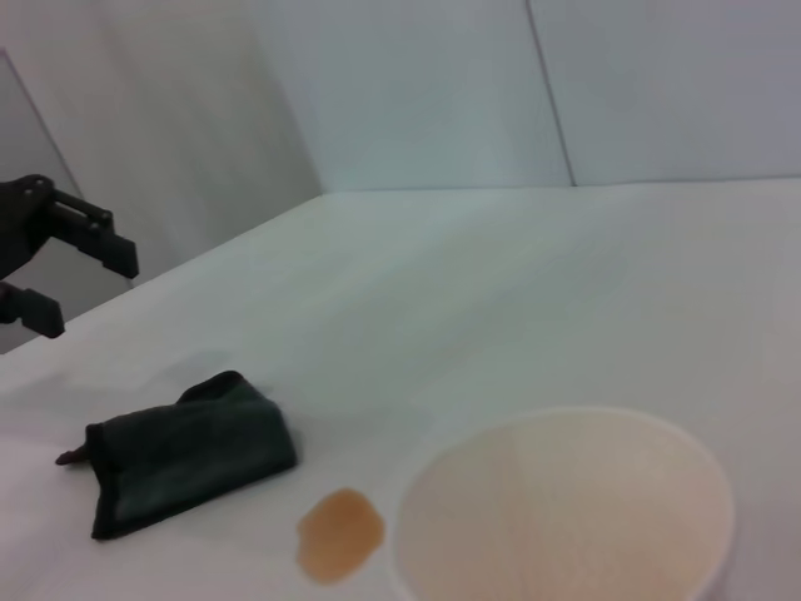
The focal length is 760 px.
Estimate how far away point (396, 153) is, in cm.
78.4
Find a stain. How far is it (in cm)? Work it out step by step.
Location: (341, 532)
Opposite edges: (302, 570), (370, 503)
Apparent size = sqrt((370 - 302)^2 + (570 - 503)^2) = 95 px
Real size ≈ 3.9 cm
Distance = focal length * real size / apparent size = 760 * 3.9 / 95 = 31.2 cm
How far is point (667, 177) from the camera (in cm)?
55.2
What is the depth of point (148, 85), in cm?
146.2
